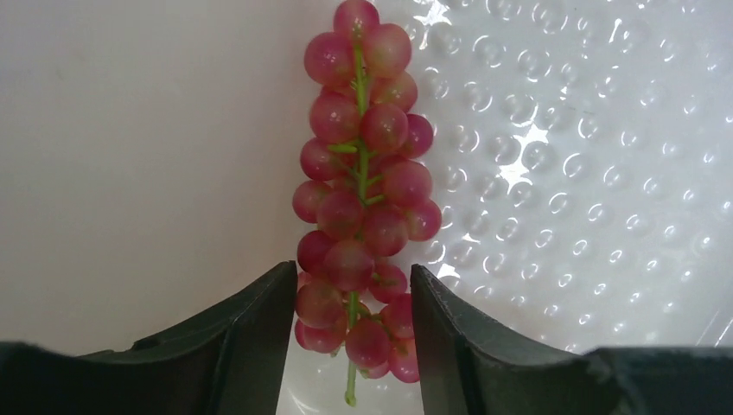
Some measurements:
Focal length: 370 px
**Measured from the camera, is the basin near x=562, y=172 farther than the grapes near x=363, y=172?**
Yes

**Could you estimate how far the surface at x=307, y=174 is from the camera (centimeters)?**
It's roughly 14.7 centimeters from the lens.

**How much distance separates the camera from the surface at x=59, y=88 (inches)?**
Close to 6.6 inches.

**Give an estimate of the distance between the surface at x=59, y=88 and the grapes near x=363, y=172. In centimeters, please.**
Close to 14.8 centimeters.

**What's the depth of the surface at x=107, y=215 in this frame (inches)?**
Around 7.3 inches.

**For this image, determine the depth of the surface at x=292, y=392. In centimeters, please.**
Roughly 19.9 centimeters from the viewpoint.

